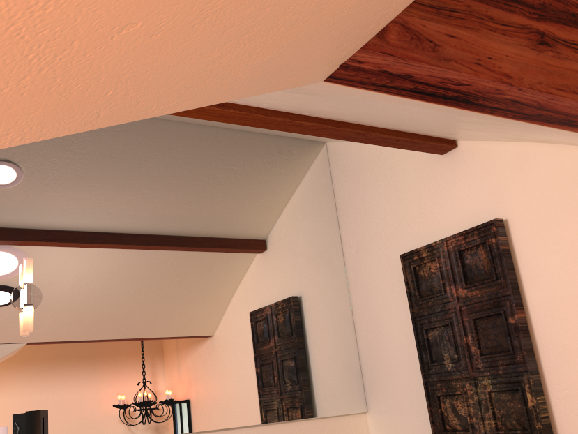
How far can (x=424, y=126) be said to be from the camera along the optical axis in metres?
2.50

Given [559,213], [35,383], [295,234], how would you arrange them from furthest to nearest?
[295,234] > [35,383] > [559,213]

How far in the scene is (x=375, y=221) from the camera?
3487mm

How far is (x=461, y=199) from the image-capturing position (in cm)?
294

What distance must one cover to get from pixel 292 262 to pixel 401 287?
2.11ft

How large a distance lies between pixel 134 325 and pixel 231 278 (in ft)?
1.95

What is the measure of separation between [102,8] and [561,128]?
4.66 ft

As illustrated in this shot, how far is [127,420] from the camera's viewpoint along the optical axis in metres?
2.78

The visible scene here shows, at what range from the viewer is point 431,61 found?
1.24 metres

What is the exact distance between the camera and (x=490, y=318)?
2662 mm

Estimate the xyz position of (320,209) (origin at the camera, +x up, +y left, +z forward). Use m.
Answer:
(0.04, -0.19, 3.76)

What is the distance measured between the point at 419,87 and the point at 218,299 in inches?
83.3

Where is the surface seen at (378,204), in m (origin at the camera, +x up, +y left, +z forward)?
(0.07, -0.50, 3.48)

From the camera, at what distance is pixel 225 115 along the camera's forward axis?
7.96ft

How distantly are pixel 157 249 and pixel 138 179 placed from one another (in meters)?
0.39

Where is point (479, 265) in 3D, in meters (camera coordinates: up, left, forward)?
(-0.21, -0.84, 2.72)

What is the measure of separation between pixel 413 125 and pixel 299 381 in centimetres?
154

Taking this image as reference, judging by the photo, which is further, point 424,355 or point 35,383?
point 424,355

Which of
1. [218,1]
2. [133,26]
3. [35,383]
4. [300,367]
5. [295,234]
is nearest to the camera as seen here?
[133,26]

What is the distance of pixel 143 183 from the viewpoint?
10.6 ft

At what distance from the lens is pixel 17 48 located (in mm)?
447

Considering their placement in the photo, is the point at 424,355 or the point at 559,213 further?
the point at 424,355

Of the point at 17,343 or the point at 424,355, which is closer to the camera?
the point at 17,343
